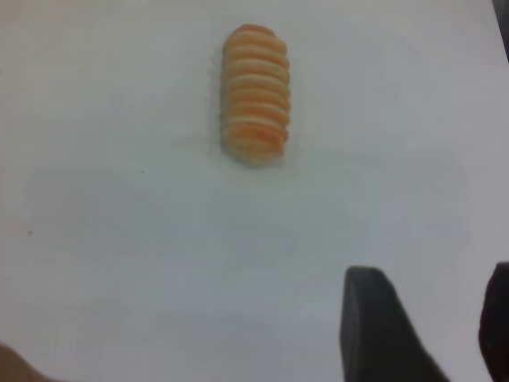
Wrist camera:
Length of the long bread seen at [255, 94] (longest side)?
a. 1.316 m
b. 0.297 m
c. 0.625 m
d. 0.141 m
d.
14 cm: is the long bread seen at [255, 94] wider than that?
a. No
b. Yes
a.
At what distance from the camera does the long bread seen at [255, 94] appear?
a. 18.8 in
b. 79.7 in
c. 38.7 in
a.
